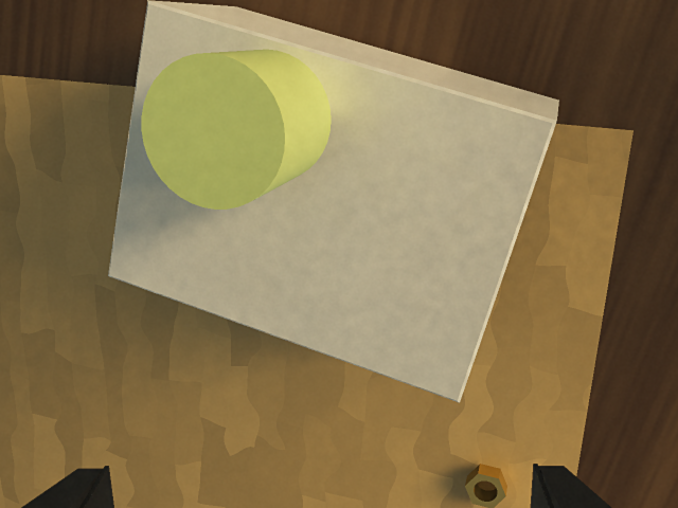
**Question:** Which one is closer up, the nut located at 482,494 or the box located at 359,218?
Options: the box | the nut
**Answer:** the box

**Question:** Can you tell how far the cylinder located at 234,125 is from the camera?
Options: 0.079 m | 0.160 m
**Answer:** 0.160 m

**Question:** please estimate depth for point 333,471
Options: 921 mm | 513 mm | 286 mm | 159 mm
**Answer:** 286 mm

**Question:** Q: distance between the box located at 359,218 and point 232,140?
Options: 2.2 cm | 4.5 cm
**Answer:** 4.5 cm

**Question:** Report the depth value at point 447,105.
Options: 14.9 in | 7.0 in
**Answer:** 7.0 in

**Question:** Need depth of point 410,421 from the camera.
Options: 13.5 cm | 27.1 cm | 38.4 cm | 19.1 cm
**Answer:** 27.1 cm

